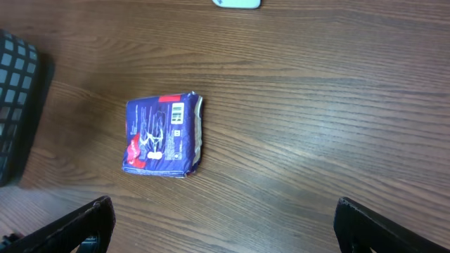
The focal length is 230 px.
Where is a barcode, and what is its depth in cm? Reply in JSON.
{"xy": [177, 105], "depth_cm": 34.7}
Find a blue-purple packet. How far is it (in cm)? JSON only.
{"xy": [162, 154], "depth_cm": 34.1}
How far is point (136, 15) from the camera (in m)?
0.48
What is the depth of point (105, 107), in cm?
47.6
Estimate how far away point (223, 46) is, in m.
0.40
